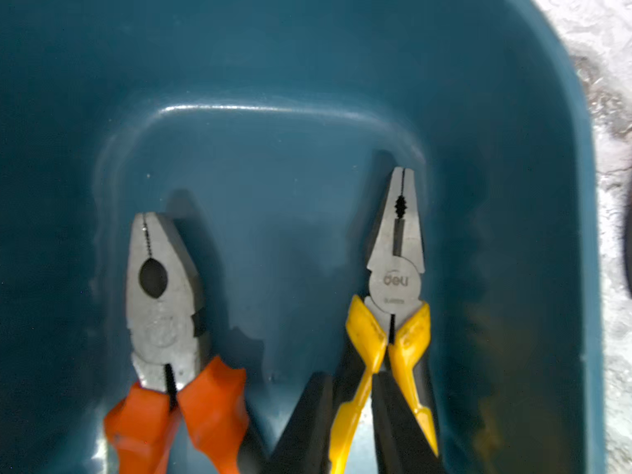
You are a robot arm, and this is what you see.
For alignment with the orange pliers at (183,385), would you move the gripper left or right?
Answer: left
